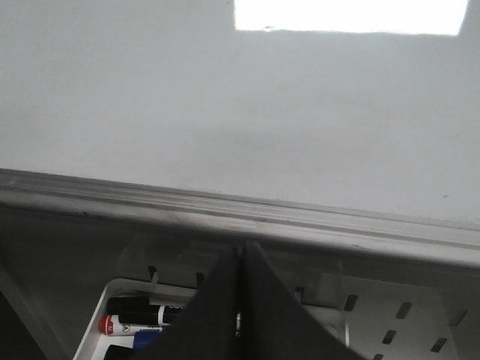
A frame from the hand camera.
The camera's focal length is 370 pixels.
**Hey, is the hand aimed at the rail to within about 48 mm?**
yep

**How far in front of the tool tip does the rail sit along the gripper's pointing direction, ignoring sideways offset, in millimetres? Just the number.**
84

